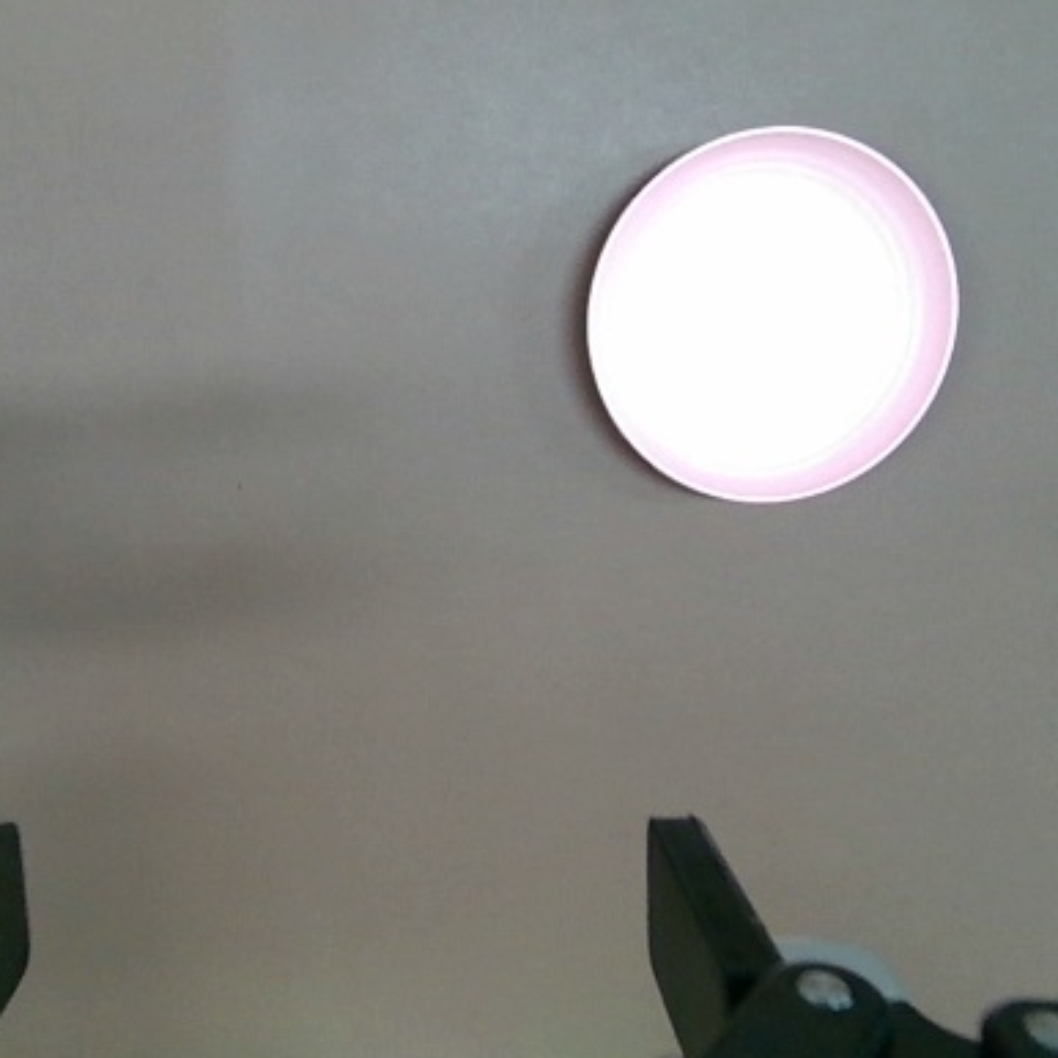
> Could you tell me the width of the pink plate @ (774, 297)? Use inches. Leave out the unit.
7.8
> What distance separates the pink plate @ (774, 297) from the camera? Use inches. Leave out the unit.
22.5
